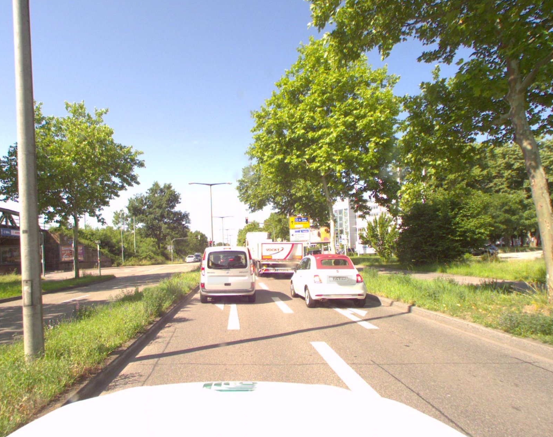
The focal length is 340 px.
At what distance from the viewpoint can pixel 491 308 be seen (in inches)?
307

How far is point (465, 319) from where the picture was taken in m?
7.22

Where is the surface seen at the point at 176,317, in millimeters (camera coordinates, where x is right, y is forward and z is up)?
(-2459, 7818, -2384)

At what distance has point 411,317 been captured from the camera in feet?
26.7

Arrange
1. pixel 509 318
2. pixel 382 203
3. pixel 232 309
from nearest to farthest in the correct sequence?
1. pixel 509 318
2. pixel 232 309
3. pixel 382 203

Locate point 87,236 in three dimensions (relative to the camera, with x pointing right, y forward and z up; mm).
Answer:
(-34154, 56217, -3140)

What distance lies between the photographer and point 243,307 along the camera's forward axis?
9249 mm

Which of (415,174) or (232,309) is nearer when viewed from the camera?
(232,309)

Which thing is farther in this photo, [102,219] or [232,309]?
[102,219]

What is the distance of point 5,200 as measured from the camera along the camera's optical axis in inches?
806

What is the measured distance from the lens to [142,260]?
62062 mm

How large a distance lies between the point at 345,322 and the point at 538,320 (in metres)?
3.11

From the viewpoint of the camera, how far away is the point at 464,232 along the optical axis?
2338cm

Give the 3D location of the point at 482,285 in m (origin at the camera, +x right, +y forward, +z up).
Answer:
(6.04, 11.06, -2.05)

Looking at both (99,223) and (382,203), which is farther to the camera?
(99,223)

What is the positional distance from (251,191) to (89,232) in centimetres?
3850

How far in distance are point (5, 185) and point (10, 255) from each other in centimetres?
3231

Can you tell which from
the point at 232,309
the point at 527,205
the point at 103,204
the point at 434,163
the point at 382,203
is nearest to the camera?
the point at 232,309

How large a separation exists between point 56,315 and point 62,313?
0.23 m

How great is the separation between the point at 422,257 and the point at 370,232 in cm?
869

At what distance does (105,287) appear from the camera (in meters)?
17.7

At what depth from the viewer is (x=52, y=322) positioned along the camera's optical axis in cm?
748

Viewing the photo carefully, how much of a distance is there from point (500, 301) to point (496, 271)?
10.7 m
